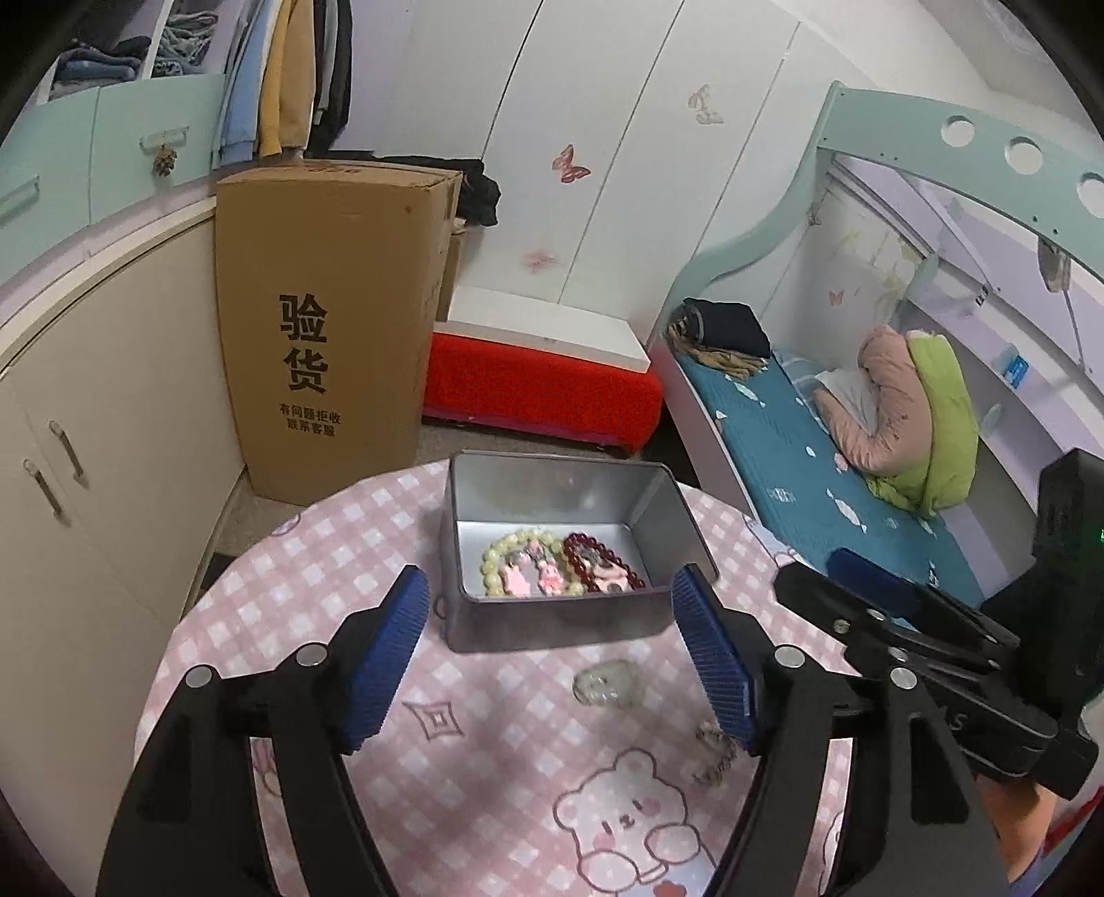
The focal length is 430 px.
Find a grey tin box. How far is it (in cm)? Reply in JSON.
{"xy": [630, 506], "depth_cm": 30.7}
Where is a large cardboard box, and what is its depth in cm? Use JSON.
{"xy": [328, 253], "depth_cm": 59.3}
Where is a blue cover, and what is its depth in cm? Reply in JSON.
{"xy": [811, 496], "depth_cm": 98.3}
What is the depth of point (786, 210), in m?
1.197
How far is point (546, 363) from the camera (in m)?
1.219
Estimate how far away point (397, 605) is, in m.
0.094
